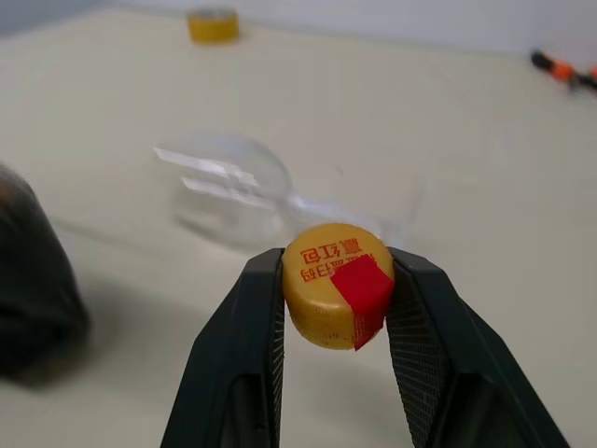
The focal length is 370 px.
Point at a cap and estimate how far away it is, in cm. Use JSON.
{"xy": [338, 297], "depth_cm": 7.8}
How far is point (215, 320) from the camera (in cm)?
6.8
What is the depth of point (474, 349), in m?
0.062
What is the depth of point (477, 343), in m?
0.063
